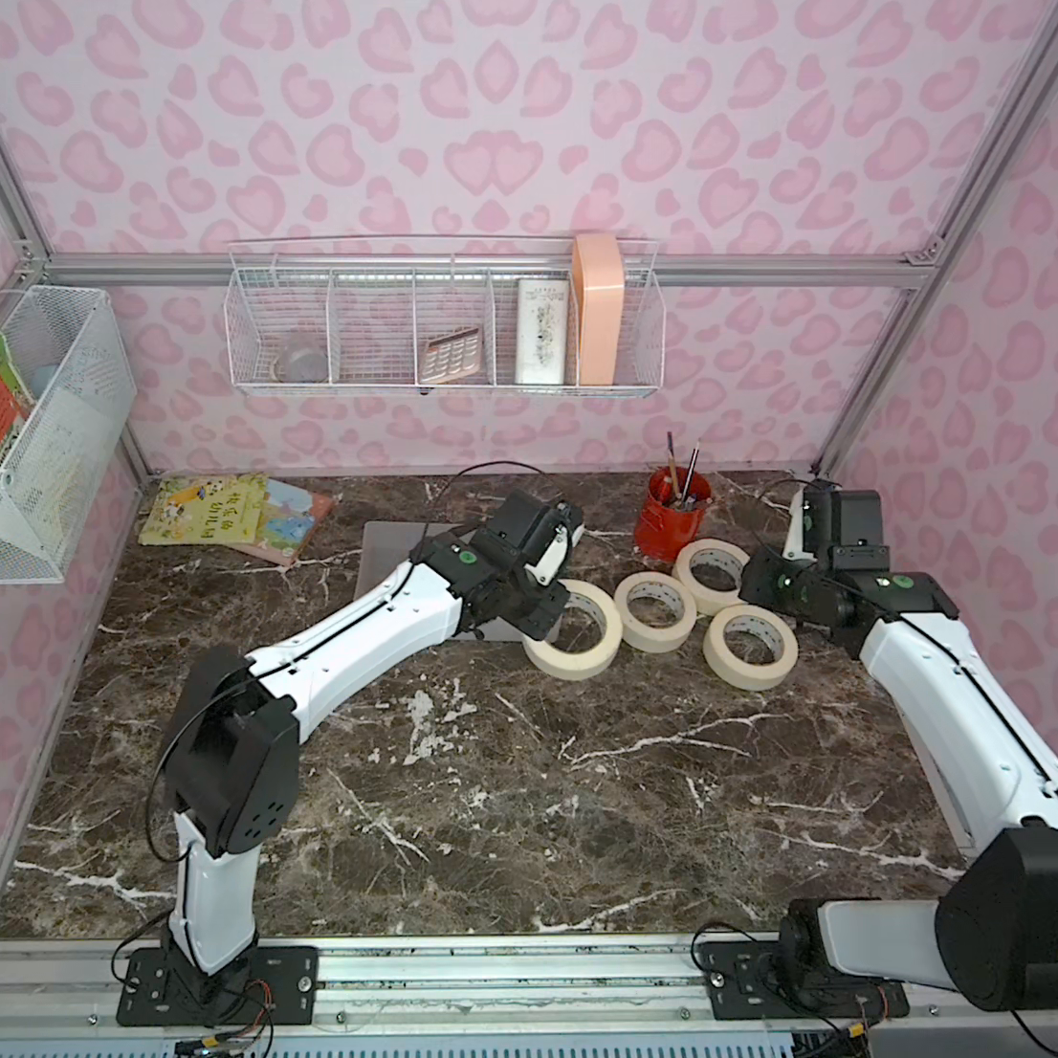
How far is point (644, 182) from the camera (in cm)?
91.0
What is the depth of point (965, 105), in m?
0.837
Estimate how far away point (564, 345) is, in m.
0.953
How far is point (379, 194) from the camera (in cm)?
92.2
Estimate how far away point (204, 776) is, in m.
0.506
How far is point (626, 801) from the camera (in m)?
0.878
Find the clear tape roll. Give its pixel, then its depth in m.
(302, 356), 0.951 m
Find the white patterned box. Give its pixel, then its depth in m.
(540, 305), 0.939 m
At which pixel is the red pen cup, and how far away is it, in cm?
(672, 504), 102.9 cm
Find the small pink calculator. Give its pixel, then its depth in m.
(446, 356), 0.968 m
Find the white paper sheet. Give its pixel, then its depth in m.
(60, 439), 0.878 m
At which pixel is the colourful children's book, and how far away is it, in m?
(261, 514), 1.164 m
